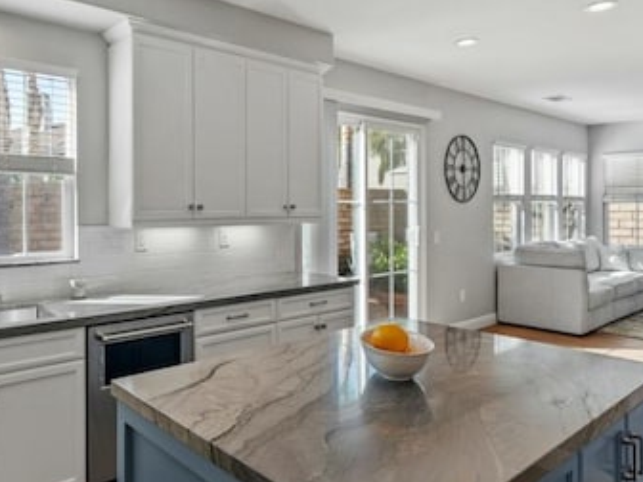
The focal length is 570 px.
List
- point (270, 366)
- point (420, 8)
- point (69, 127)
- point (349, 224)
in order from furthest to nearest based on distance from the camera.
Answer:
point (349, 224) > point (420, 8) > point (69, 127) > point (270, 366)

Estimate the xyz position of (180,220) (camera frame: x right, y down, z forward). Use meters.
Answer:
(-0.82, -0.12, 3.25)

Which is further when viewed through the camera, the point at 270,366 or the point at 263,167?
the point at 263,167

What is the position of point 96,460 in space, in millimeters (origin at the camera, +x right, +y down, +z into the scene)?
(-1079, 1043, 2677)

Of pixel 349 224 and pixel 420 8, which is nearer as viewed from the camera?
pixel 420 8

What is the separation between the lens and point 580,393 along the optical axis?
1696mm

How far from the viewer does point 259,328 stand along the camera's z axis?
133 inches

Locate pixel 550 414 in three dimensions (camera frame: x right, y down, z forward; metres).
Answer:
(0.54, 0.42, 1.53)

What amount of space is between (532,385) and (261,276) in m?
2.60

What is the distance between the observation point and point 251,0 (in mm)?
3381

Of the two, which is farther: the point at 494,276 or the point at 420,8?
the point at 494,276

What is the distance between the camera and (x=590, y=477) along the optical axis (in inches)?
62.2

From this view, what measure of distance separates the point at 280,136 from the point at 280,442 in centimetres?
278

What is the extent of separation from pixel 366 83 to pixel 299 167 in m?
1.51

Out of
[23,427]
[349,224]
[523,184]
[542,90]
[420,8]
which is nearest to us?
[23,427]

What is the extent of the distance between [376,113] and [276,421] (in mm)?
4167

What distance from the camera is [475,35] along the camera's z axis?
4.29 m

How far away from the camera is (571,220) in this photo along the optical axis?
8.79 m

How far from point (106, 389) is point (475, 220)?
15.9 ft

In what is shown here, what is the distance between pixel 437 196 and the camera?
5.99 metres

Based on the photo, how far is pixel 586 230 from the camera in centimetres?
923

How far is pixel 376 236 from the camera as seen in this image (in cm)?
530

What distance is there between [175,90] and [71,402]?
1.75 metres
